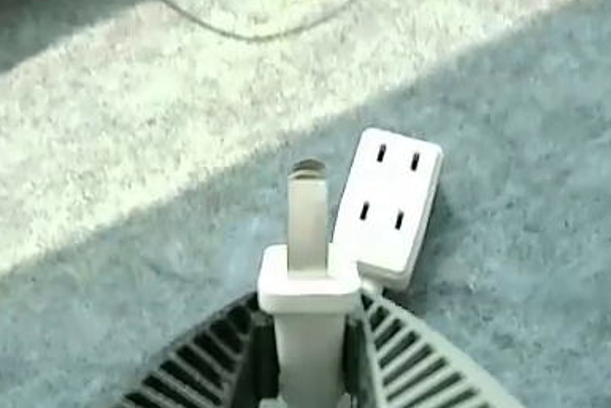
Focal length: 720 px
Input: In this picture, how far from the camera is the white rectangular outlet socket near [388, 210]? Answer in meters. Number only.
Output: 0.240
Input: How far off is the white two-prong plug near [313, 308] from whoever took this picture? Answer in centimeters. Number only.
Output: 11.6
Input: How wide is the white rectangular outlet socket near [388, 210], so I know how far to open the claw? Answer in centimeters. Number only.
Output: 3.0
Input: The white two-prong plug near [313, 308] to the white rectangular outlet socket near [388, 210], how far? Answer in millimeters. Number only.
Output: 127
